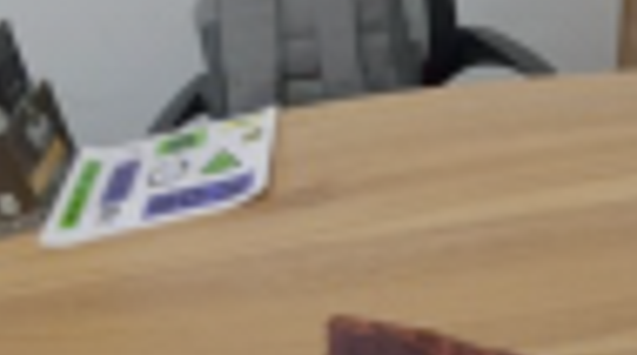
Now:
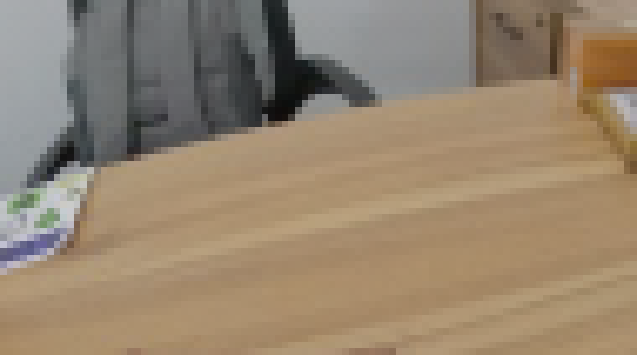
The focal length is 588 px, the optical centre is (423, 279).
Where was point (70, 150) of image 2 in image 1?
[198, 103]
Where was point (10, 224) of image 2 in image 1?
[164, 167]
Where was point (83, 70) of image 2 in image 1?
[221, 16]
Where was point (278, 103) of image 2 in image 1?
[431, 69]
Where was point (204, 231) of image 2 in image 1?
[456, 190]
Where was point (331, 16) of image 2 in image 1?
out of view
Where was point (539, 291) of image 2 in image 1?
out of view
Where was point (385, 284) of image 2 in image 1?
out of view
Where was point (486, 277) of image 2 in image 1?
out of view
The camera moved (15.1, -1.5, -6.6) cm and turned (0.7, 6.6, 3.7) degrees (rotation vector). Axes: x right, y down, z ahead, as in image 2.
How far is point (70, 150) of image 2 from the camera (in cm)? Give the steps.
Match in image 1: (198, 103)
Lens distortion: too large to triangulate
Depth by eye ≈ 87.5 cm
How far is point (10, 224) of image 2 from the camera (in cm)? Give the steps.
Match in image 1: (164, 167)
Lens distortion: too large to triangulate
Depth by eye ≈ 48.9 cm
